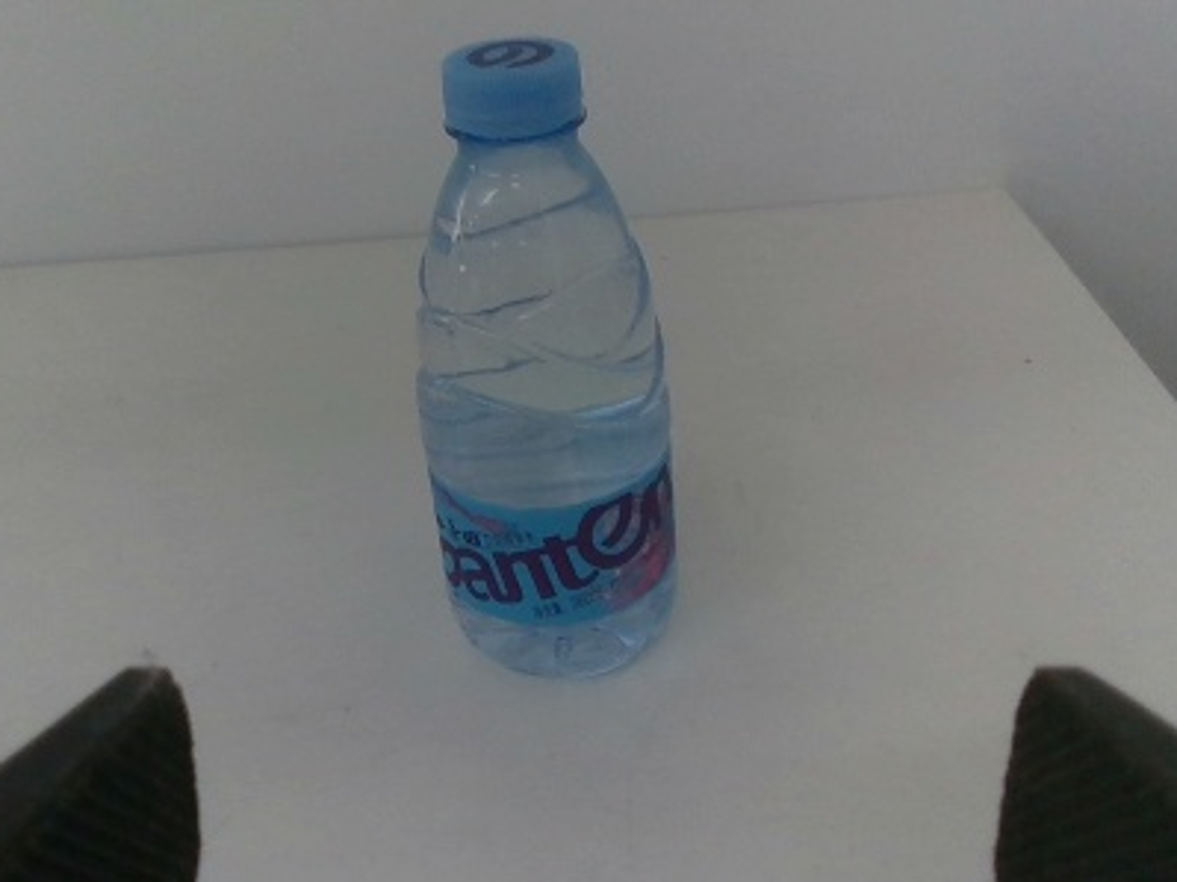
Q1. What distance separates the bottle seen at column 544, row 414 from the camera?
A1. about 32 centimetres

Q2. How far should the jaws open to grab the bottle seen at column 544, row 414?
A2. about 6 centimetres

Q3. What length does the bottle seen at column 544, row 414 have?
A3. about 17 centimetres

